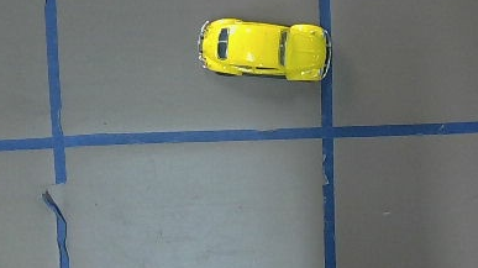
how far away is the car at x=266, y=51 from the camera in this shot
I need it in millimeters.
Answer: Its depth is about 465 mm.
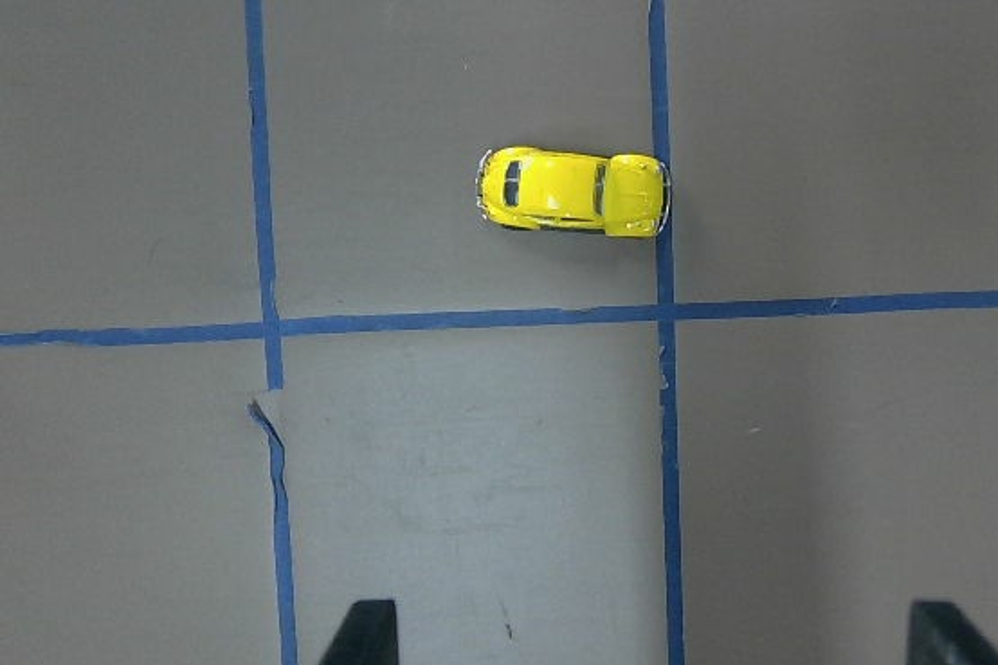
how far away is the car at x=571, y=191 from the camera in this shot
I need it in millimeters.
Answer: Its depth is about 463 mm.
